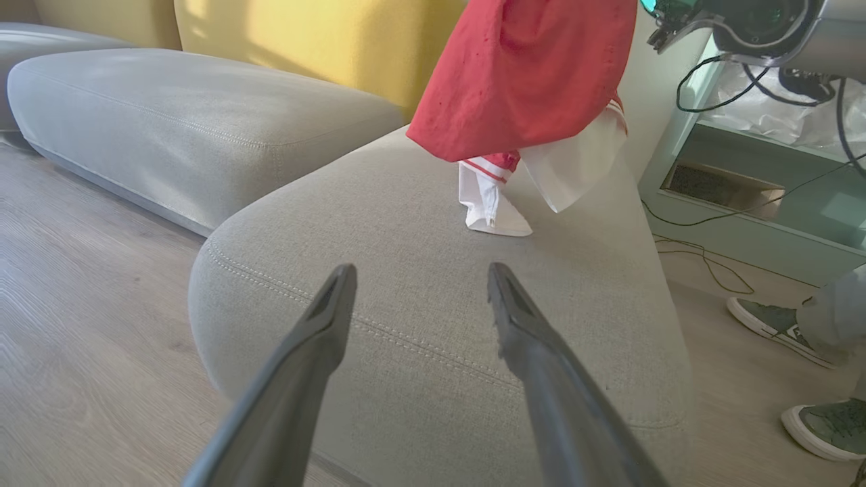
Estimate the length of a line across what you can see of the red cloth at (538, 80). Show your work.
True size ≈ 13.8 cm
Edges: (429, 80), (619, 80)
Size in pixels = 619 - 429 = 190 px
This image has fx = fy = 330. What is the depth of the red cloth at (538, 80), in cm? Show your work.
Distance from the camera = focal length · true size / size in pixels = 330 · 13.8 / 190 = 24.0 cm
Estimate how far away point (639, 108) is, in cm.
115.6
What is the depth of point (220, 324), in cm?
34.5
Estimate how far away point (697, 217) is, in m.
1.235
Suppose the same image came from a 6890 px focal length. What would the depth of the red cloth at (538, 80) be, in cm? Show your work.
Distance from the camera = focal length · true size / size in pixels = 6890 · 13.8 / 190 = 500.4 cm
